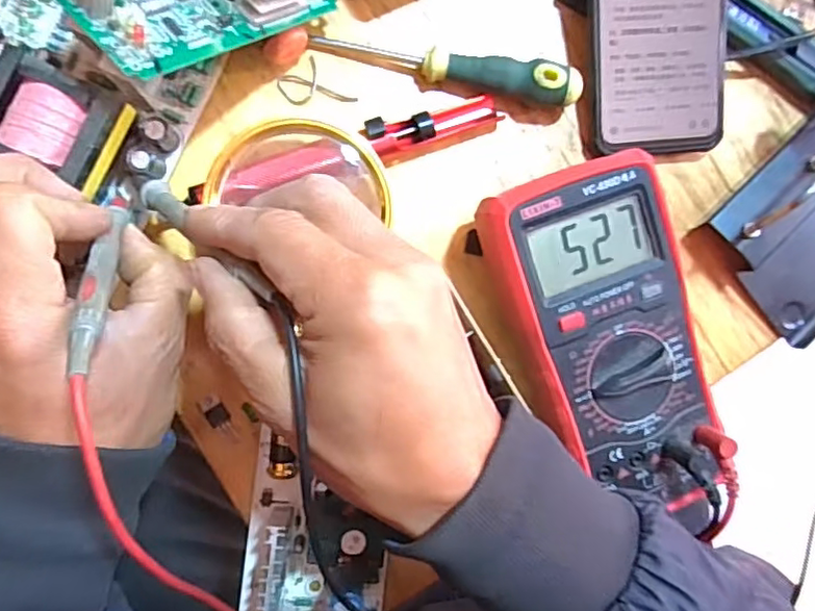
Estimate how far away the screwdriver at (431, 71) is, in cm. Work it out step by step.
Edges: (309, 40), (582, 90)
Actual span across the line of sight ~ 15.0 cm
Span in pixels = sqrt((582 - 309)**2 + (90 - 40)**2) = 278 px
Focal length ~ 620 px
Distance from the camera = focal length * actual span / span in pixels = 620 * 15.0 / 278 = 33.5 cm
